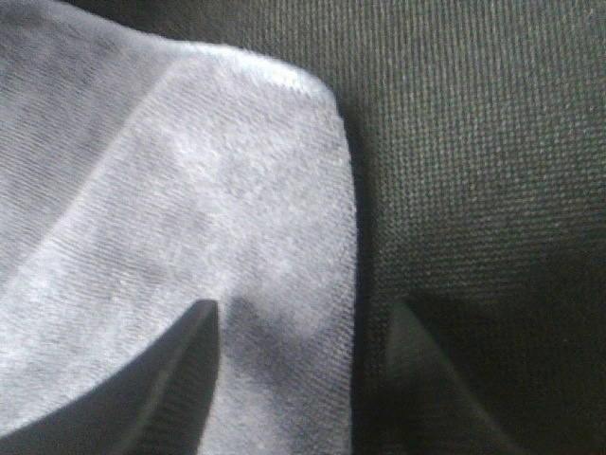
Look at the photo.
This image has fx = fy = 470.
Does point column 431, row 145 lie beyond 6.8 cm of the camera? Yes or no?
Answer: yes
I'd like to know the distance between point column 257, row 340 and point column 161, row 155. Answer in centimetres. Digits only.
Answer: 5.8
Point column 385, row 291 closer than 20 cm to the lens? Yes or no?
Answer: yes
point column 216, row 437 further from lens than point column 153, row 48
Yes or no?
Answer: no
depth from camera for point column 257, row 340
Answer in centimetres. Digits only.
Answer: 12.3
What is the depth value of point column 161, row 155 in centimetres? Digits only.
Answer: 13.4
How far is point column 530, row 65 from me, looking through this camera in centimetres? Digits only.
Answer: 12.0
